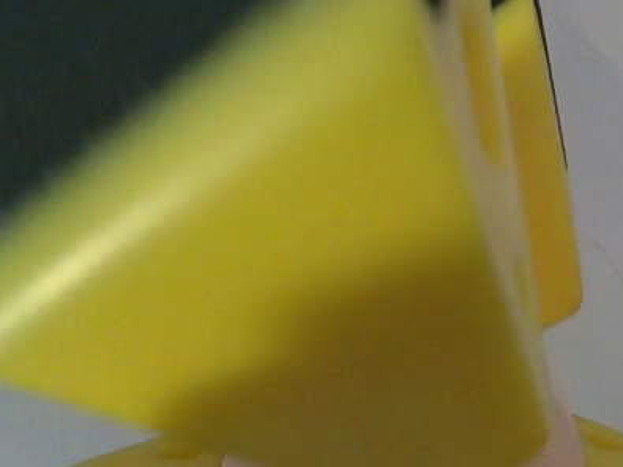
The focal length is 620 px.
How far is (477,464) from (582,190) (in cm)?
44.9

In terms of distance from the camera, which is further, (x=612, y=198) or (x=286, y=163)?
(x=612, y=198)

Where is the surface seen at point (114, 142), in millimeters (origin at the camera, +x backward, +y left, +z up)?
(-36, 11, 5)

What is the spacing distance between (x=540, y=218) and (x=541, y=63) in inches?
1.10

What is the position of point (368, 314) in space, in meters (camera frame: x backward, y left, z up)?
(-0.041, -0.004, -0.005)

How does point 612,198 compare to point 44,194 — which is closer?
point 44,194

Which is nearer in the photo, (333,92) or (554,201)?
(333,92)

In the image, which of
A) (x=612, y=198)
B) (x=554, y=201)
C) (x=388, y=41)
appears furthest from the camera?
(x=612, y=198)

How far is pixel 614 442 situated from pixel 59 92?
7.4 cm

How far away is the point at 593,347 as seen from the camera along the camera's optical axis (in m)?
0.37

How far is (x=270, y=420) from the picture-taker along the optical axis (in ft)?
0.15

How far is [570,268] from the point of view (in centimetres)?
11.1

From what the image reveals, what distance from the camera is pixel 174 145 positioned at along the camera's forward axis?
35mm

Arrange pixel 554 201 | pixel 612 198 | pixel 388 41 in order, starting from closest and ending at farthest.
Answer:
1. pixel 388 41
2. pixel 554 201
3. pixel 612 198

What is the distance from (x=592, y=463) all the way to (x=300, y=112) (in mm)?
63

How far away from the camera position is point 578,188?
1.507 feet

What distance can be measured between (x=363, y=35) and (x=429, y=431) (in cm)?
3.4

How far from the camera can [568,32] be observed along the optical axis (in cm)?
59.1

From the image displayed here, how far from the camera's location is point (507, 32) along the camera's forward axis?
10.7 centimetres

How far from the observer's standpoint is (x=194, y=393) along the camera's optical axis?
44mm

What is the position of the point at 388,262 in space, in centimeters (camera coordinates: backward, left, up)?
(-3.9, -0.5, -0.2)

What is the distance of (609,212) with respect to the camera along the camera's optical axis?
44.7 cm
